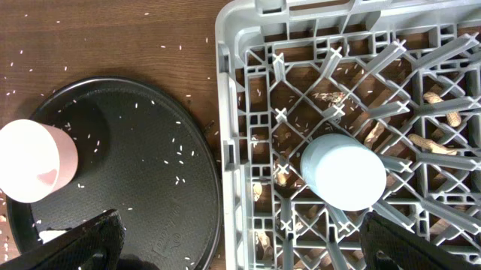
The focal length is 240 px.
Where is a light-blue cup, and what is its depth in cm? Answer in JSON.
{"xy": [343, 171], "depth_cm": 20.4}
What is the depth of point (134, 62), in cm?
37.1
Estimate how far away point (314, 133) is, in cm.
30.6
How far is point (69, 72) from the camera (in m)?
0.40
